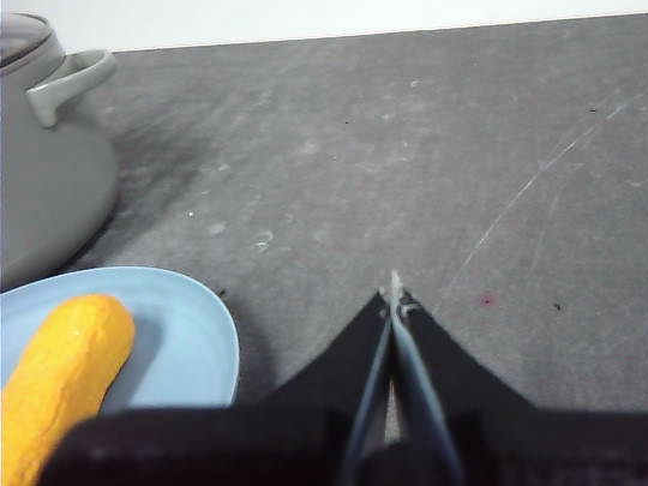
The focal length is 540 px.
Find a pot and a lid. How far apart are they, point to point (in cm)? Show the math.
Pot: at (60, 163), depth ~ 33.9 cm
Lid: at (22, 31), depth ~ 36.6 cm
Gap in the image plane ~ 10.1 cm
Depth gap = 36.6 - 33.9 = 2.7 cm
Straight-line distance = sqrt(gap in the image plane**2 + depth gap**2) = sqrt(10.1**2 + 2.7**2) = 10.5 cm
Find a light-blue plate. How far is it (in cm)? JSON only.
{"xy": [183, 363], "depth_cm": 28.0}
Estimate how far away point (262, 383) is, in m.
0.271
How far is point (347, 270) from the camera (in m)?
0.338
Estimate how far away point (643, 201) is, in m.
0.363
